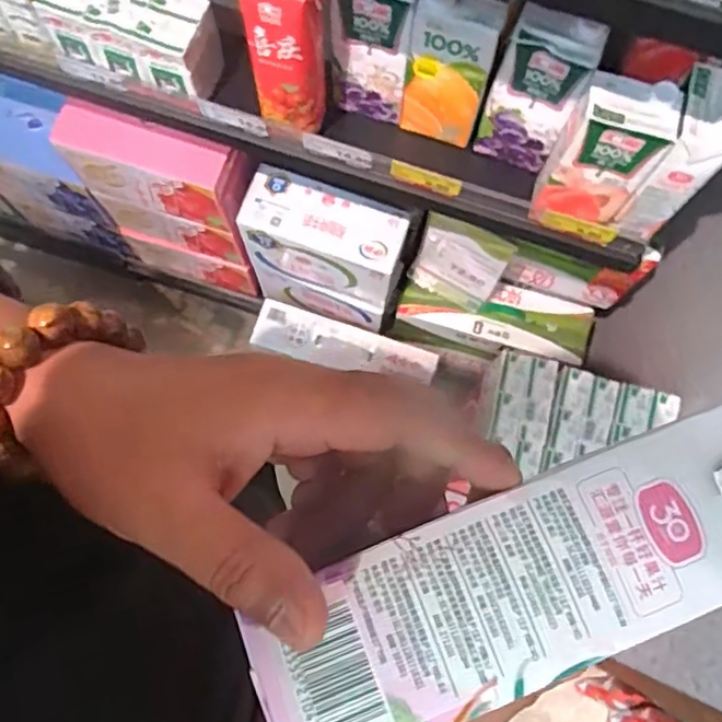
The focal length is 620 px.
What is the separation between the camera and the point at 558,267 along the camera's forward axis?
106.9 cm

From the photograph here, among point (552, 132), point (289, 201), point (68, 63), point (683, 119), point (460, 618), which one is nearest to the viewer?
point (460, 618)

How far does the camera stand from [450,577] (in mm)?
193

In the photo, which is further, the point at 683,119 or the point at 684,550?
the point at 683,119

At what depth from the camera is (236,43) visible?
2.702 ft

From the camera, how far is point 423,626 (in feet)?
0.62

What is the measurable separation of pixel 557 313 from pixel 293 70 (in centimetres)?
65.2

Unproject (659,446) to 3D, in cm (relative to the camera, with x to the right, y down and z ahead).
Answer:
(10.1, 2.9, 20.7)

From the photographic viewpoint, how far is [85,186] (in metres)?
1.05

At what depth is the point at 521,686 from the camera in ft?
0.61

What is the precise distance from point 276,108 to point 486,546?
0.68 meters

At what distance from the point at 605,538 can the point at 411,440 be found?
0.07 metres

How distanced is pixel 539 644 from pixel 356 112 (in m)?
0.75

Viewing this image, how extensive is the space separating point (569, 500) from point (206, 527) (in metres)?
0.12

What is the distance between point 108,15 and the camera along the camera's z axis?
73.1 centimetres

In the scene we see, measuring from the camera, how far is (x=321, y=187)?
1.01 m

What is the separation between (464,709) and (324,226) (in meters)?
0.88

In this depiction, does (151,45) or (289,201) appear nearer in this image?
(151,45)

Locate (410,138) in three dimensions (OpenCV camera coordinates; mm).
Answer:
(66, -295, 830)

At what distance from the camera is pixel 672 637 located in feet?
2.38

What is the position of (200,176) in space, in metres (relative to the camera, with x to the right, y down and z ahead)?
(-0.237, -0.273, 0.927)

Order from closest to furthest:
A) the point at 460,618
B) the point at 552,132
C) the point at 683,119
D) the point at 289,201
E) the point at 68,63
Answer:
the point at 460,618 < the point at 683,119 < the point at 552,132 < the point at 68,63 < the point at 289,201

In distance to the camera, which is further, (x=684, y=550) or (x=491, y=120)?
(x=491, y=120)
